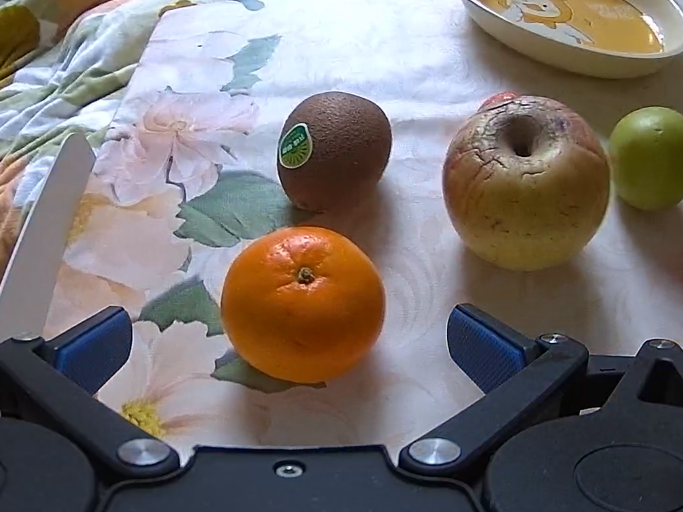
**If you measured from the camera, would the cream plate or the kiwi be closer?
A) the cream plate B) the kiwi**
B

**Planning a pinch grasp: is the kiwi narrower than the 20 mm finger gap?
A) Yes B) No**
B

